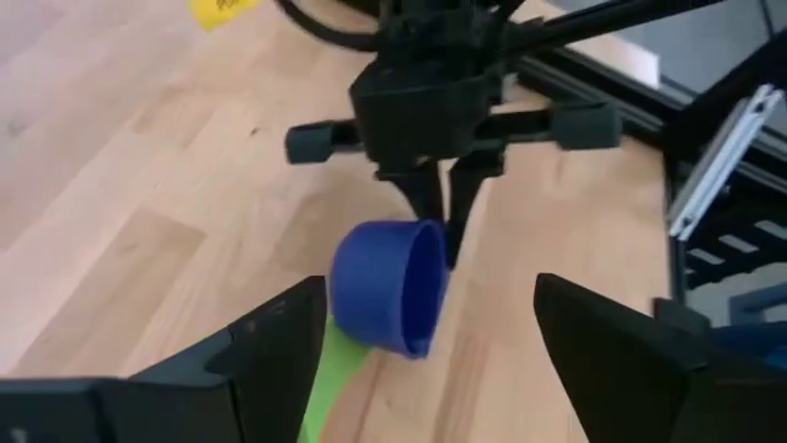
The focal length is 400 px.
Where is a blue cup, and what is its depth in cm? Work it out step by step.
Location: (389, 272)
Opposite edges: (371, 344), (404, 222)
Span in pixels = sqrt((404 - 371)^2 + (344 - 222)^2) = 126 px
Real span: about 6.7 cm
Distance from the camera = focal length * real span / span in pixels = 400 * 6.7 / 126 = 21.3 cm
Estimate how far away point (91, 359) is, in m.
0.221
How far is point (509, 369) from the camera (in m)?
0.284
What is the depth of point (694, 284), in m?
0.587
